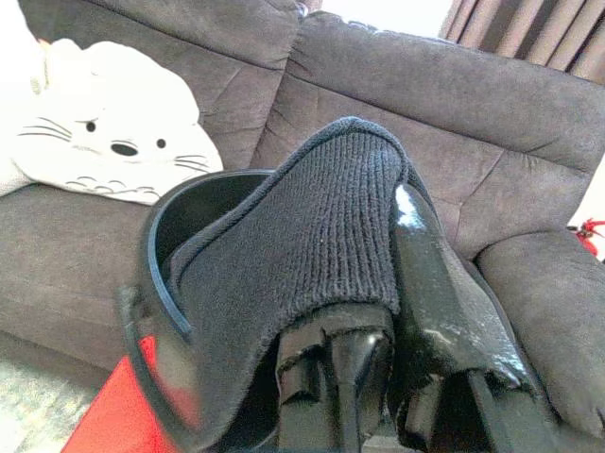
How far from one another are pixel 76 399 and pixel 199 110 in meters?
0.749

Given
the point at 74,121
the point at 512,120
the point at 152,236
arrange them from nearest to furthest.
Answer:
the point at 152,236 < the point at 74,121 < the point at 512,120

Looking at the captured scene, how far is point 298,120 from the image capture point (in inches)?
39.69

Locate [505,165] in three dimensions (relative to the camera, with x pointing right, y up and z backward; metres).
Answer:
(0.529, 0.139, -0.993)

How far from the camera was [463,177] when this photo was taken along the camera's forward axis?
3.261 ft

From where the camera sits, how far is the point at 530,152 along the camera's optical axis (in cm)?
99.4

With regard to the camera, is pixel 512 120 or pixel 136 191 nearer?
pixel 136 191

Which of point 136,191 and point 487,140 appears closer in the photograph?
point 136,191

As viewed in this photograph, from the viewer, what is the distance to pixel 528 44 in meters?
1.095

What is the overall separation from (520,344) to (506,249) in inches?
11.17

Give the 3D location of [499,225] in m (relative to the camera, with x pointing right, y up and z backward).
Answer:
(0.520, -0.016, -1.004)

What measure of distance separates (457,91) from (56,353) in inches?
41.91

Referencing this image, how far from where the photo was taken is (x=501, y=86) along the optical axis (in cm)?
96.7

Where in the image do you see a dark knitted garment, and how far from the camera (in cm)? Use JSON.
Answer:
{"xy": [312, 255], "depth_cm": 6.6}

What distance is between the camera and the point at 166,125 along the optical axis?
710 millimetres

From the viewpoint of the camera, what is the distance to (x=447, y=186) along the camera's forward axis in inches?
39.17

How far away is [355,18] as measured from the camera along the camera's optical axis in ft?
3.529

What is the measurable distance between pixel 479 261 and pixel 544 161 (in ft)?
1.015
